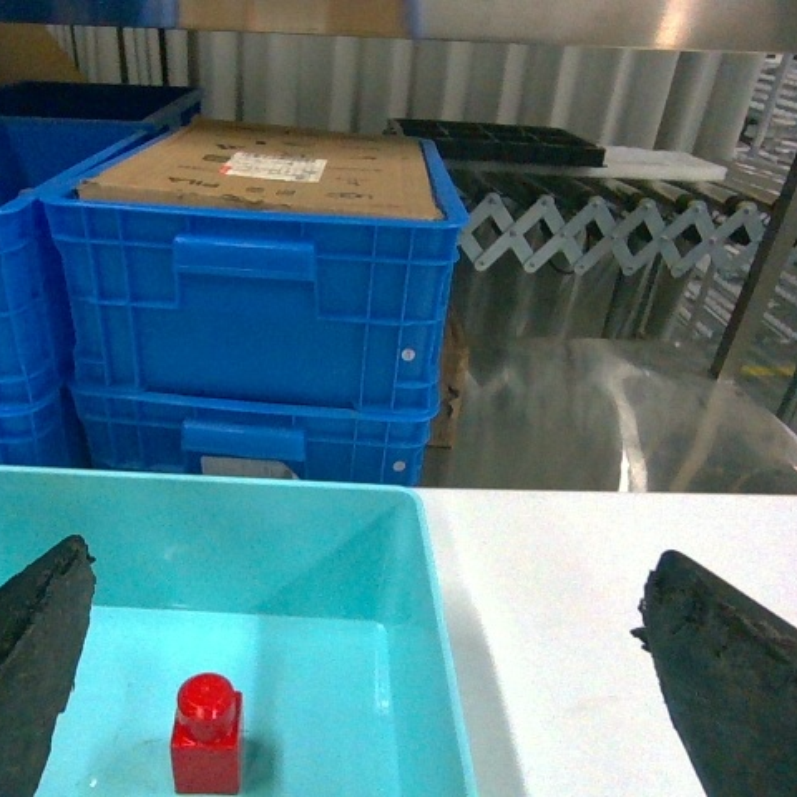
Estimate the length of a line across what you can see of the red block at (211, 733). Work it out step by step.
Real size ≈ 3.0 cm
Endpoints: (173, 733), (239, 733)
Size in pixels = 239 − 173 = 66 px
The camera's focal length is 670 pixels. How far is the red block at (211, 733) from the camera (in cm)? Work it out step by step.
Distance from the camera = focal length × real size ÷ size in pixels = 670 × 3.0 ÷ 66 = 30.5 cm
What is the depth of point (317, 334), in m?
0.516
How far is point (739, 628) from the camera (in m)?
0.080
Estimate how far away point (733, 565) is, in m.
0.479
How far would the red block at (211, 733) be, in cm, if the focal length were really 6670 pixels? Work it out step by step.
Distance from the camera = focal length × real size ÷ size in pixels = 6670 × 3.0 ÷ 66 = 303.2 cm
